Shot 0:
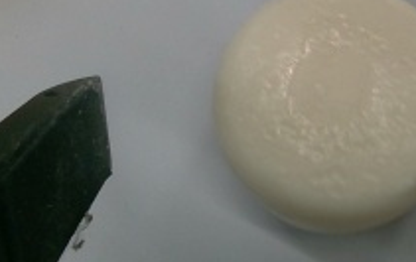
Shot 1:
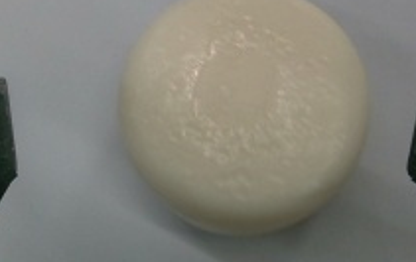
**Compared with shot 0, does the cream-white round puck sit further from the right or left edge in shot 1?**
right

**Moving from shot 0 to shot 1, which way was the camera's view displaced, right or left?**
right

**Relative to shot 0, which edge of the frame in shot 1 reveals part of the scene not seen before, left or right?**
right

